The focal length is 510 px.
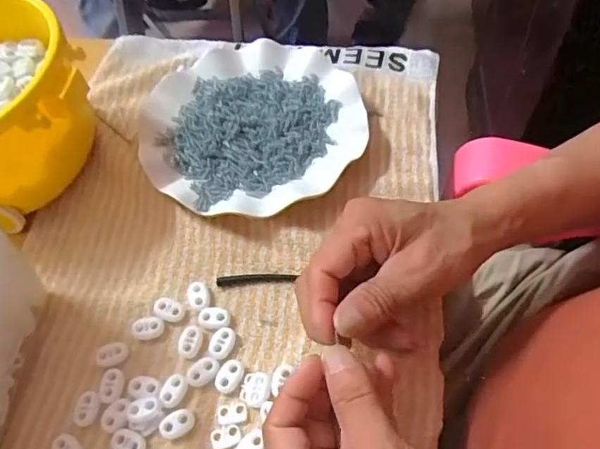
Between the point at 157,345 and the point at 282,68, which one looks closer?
the point at 157,345

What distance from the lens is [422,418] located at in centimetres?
30.5

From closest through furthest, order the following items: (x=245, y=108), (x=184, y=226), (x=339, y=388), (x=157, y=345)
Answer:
(x=339, y=388), (x=157, y=345), (x=184, y=226), (x=245, y=108)

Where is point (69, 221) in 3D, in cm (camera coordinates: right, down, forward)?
(-18.6, -0.2, 41.3)

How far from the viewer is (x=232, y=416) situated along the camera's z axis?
1.034 feet

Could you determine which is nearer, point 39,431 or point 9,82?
point 39,431

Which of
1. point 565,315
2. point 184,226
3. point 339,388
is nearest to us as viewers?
point 339,388

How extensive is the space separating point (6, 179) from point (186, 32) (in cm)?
104.1

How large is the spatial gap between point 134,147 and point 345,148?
183 millimetres

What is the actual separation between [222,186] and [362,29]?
94.5 cm

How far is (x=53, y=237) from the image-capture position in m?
0.404

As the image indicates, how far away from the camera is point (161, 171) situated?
411mm

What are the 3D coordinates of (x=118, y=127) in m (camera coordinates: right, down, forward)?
(-0.162, -0.086, 0.465)

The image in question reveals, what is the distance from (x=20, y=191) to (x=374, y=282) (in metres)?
0.274

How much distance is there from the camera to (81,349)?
353 millimetres

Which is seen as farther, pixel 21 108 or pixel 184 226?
pixel 184 226

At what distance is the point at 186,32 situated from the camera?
1.313 m

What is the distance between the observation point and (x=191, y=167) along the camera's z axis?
0.410 metres

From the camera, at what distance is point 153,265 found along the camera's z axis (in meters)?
0.383

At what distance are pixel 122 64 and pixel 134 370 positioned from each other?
1.035 feet

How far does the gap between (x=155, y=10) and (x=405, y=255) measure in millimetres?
1176

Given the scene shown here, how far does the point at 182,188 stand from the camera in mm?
396

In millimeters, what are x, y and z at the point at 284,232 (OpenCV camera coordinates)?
(-12, 7, 381)
